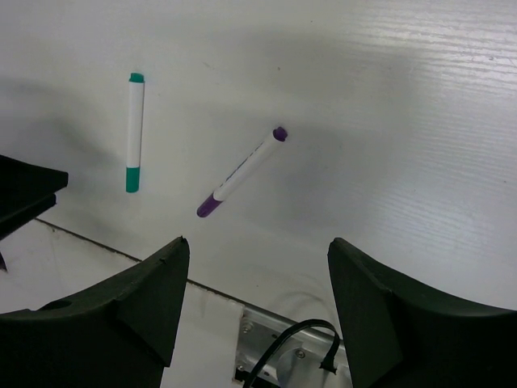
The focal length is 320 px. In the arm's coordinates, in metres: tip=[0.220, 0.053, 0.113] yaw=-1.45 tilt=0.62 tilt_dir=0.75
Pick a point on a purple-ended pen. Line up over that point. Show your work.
Purple-ended pen: at (277, 137)
Spot straight below the gripper: (321, 172)
Offset right in the picture ~ -0.037 m
Offset up in the picture ~ 0.028 m
Picture right, in the arm's axes = (cos(yaw), sin(yaw)) = (cos(-1.45), sin(-1.45)) = (0.121, -0.993)
Picture up, in the arm's axes = (-sin(yaw), cos(yaw)) = (0.993, 0.121)
Move = offset right * picture right + offset up * picture up = -0.037 * (0.121, -0.993) + 0.028 * (0.993, 0.121) = (0.023, 0.040) m
Target = tip + move = (0.220, 0.053) + (0.023, 0.040) = (0.243, 0.093) m
Distance to move = sqrt(0.023**2 + 0.040**2) = 0.046 m
Lined up before the move (within 0.02 m)? 0.046 >= 0.02, so no
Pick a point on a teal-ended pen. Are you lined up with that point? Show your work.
Teal-ended pen: at (135, 121)
Spot straight below the gripper: (321, 172)
Offset right in the picture ~ -0.184 m
Offset up in the picture ~ 0.033 m
Picture right, in the arm's axes = (cos(yaw), sin(yaw)) = (cos(-1.45), sin(-1.45)) = (0.121, -0.993)
Picture up, in the arm's axes = (-sin(yaw), cos(yaw)) = (0.993, 0.121)
Move = offset right * picture right + offset up * picture up = -0.184 * (0.121, -0.993) + 0.033 * (0.993, 0.121) = (0.011, 0.187) m
Target = tip + move = (0.220, 0.053) + (0.011, 0.187) = (0.231, 0.240) m
Distance to move = sqrt(0.011**2 + 0.187**2) = 0.187 m
Lined up (within 0.02 m)? 0.187 >= 0.02, so no
